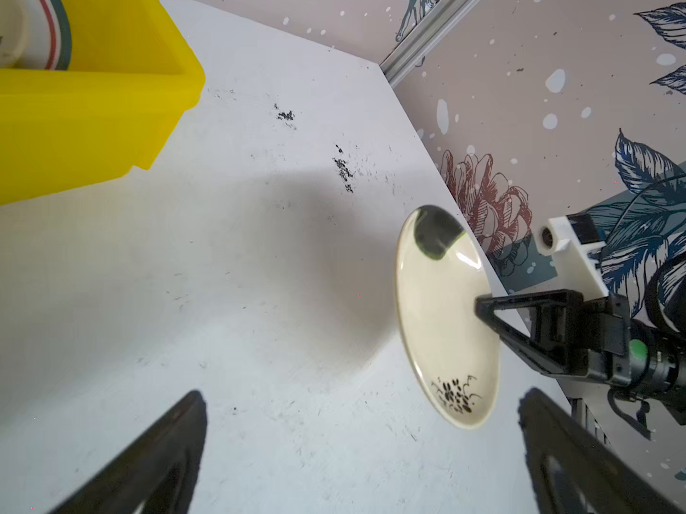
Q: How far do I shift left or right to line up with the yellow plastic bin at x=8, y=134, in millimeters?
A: left: 138 mm
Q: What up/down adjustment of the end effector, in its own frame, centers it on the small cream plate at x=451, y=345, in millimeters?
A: down: 115 mm
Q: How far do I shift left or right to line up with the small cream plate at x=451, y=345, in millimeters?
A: right: 75 mm
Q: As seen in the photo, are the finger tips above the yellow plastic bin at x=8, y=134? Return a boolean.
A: false
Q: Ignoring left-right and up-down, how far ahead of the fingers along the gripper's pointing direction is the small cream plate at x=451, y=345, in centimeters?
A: around 13.0 cm
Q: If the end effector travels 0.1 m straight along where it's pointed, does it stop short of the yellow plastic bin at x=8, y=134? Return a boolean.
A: false
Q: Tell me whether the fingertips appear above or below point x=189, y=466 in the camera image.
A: above
